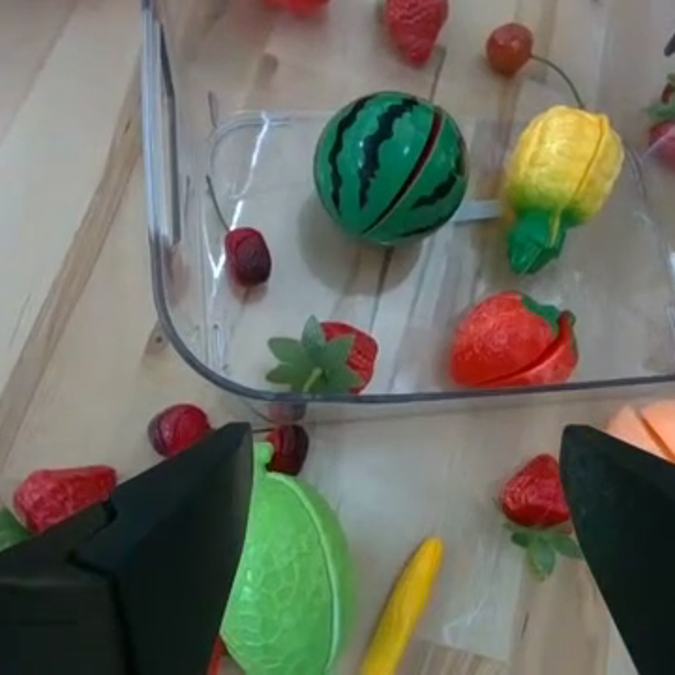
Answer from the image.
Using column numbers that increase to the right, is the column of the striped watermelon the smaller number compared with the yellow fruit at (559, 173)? Yes
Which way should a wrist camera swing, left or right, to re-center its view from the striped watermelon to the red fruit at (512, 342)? Right
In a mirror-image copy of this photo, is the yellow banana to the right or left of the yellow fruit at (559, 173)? Right
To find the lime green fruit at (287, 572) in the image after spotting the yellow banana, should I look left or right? Left
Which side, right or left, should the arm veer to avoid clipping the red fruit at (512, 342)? Left
